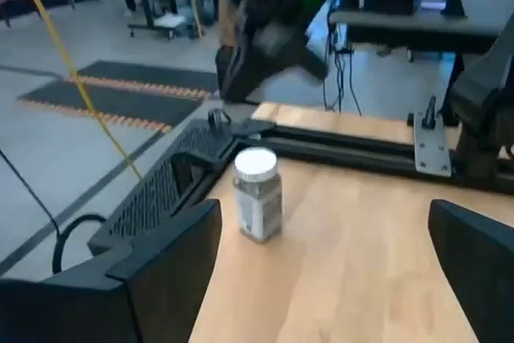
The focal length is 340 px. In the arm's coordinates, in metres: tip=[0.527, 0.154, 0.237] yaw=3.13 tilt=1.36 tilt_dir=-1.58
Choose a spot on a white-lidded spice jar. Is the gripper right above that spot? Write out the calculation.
White-lidded spice jar: at (258, 182)
Where the gripper would land: below the picture
Gap right in the picture ~ -0.050 m
Gap up in the picture ~ 0.197 m
Picture right, in the arm's axes = (cos(yaw), sin(yaw)) = (cos(3.13), sin(3.13)) = (-1.000, 0.012)
Picture up, in the arm's axes = (-sin(yaw), cos(yaw)) = (-0.012, -1.000)
Move = gap right * picture right + gap up * picture up = -0.050 * (-1.000, 0.012) + 0.197 * (-0.012, -1.000) = (0.048, -0.198) m
New position = tip + move = (0.527, 0.154) + (0.048, -0.198) = (0.575, -0.044) m
Length of the move = sqrt(0.048**2 + (-0.198)**2) = 0.204 m
Lined up (within 0.02 m)? 0.204 >= 0.02, so no
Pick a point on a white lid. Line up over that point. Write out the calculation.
White lid: at (255, 162)
Where the gripper would land: below the picture
Gap right in the picture ~ -0.052 m
Gap up in the picture ~ 0.214 m
Picture right, in the arm's axes = (cos(yaw), sin(yaw)) = (cos(3.13), sin(3.13)) = (-1.000, 0.012)
Picture up, in the arm's axes = (-sin(yaw), cos(yaw)) = (-0.012, -1.000)
Move = gap right * picture right + gap up * picture up = -0.052 * (-1.000, 0.012) + 0.214 * (-0.012, -1.000) = (0.049, -0.215) m
New position = tip + move = (0.527, 0.154) + (0.049, -0.215) = (0.576, -0.061) m
Length of the move = sqrt(0.049**2 + (-0.215)**2) = 0.221 m
Lined up to begin with (within 0.02 m)? 0.221 >= 0.02, so no
